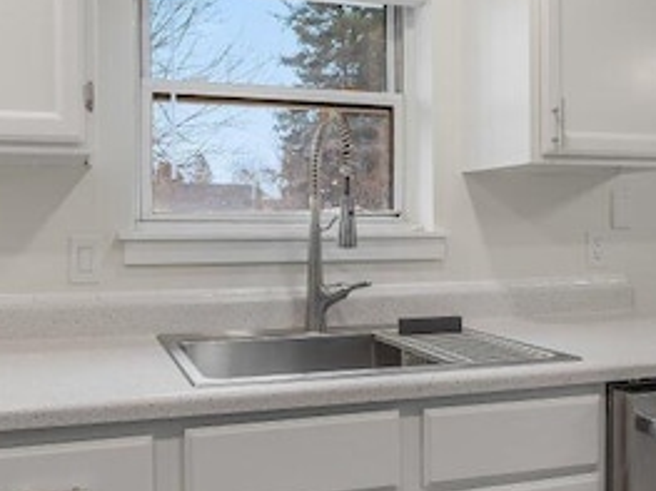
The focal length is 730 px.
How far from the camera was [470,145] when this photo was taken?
7.40 ft

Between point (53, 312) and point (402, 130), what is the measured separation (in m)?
1.18

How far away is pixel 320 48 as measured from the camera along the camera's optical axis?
7.36 feet

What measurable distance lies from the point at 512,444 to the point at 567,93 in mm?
974

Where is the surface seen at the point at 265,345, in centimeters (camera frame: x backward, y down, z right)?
(-193, 26, -17)

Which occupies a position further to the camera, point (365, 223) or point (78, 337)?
point (365, 223)

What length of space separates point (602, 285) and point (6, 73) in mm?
1912

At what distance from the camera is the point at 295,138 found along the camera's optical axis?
2.21m

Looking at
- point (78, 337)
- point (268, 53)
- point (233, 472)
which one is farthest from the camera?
point (268, 53)

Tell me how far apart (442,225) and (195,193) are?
2.48ft

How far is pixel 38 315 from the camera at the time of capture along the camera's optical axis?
179 cm

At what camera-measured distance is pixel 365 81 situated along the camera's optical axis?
2312 mm

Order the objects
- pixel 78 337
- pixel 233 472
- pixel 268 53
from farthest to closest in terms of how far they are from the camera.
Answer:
pixel 268 53 → pixel 78 337 → pixel 233 472

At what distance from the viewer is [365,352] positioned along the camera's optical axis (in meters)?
2.02

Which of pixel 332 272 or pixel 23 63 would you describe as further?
pixel 332 272

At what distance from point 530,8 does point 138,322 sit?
1.33 meters

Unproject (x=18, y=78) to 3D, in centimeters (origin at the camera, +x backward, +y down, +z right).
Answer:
(-149, -36, -66)

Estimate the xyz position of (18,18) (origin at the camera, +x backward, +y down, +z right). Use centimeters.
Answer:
(-149, -48, -66)

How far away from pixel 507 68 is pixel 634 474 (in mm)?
1091

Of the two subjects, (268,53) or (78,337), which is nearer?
(78,337)

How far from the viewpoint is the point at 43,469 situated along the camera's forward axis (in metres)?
1.21

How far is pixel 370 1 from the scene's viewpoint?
87.3 inches

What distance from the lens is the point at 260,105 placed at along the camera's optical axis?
2.16m
